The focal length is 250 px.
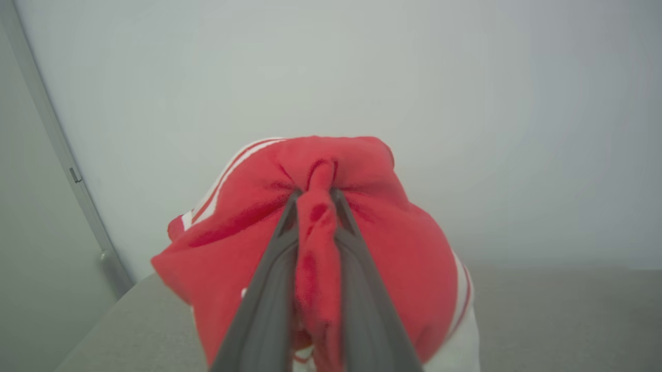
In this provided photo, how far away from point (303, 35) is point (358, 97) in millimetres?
145

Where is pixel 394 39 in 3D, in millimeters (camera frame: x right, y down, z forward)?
(112, -239, 431)

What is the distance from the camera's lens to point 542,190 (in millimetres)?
502

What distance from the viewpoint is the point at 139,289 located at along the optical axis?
39.2 centimetres

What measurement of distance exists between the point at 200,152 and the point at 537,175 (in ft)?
2.281

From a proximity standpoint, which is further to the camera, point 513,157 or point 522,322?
point 513,157

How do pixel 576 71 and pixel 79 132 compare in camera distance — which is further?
pixel 79 132

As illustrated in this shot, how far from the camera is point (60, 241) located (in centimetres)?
50.1

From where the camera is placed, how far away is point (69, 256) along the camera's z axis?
1.707 feet

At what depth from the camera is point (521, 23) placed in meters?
0.403

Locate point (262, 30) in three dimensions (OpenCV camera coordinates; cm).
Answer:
(-11.7, -26.3, 44.3)

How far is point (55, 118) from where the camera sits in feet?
1.585

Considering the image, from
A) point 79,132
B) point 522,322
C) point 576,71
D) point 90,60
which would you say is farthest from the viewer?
point 79,132

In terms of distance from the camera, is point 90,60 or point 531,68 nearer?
point 531,68

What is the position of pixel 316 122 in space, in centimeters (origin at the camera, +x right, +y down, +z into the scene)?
(-2.5, -10.8, 49.4)

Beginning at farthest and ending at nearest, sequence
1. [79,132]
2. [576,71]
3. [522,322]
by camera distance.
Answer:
1. [79,132]
2. [576,71]
3. [522,322]

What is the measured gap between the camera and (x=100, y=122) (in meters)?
0.536

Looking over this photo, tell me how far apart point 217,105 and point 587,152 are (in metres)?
0.730

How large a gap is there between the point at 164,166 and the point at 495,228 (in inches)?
29.37

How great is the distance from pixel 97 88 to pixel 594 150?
101.0cm

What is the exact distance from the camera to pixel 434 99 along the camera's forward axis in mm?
459

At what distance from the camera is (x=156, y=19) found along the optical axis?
0.451 m

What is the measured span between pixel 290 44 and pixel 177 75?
23.3 cm
